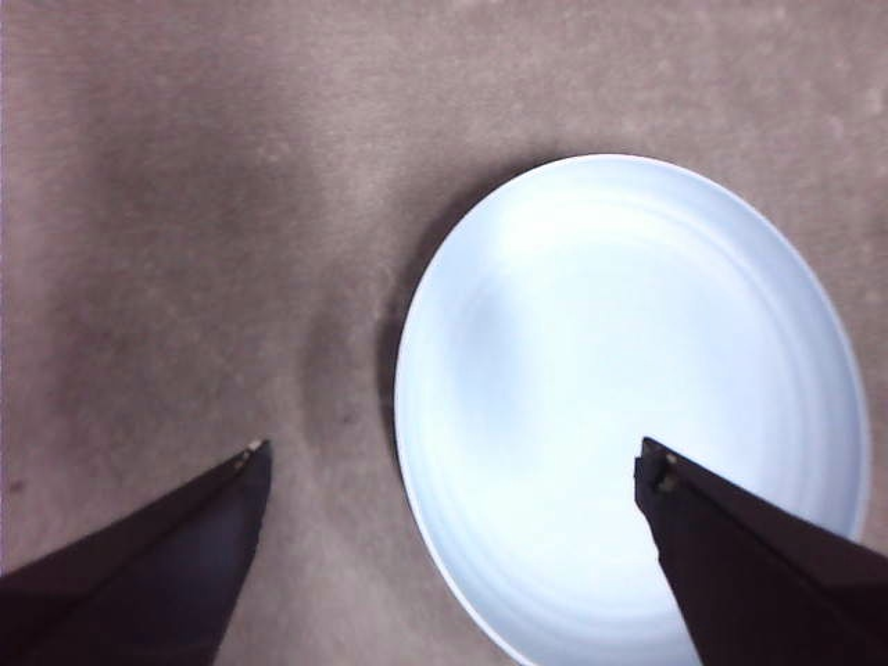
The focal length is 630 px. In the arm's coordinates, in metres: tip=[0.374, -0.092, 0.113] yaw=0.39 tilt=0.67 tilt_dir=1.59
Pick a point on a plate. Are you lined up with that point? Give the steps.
Plate: at (625, 403)
Where the gripper would land, going straight down: (378, 479)
Offset right in the picture ≈ 0.103 m
Offset up in the picture ≈ 0.031 m
Picture right, in the arm's axes = (cos(yaw), sin(yaw)) = (cos(0.39), sin(0.39)) = (0.925, 0.380)
Picture up, in the arm's axes = (-sin(yaw), cos(yaw)) = (-0.380, 0.925)
Move = offset right · picture right + offset up · picture up = 0.103 · (0.925, 0.380) + 0.031 · (-0.380, 0.925) = (0.083, 0.068) m
Goal = tip + move = (0.374, -0.092) + (0.083, 0.068) = (0.457, -0.024) m
Distance to move = √(0.083² + 0.068²) = 0.107 m
Lined up (within 0.02 m)? 0.107 ≥ 0.02, so no
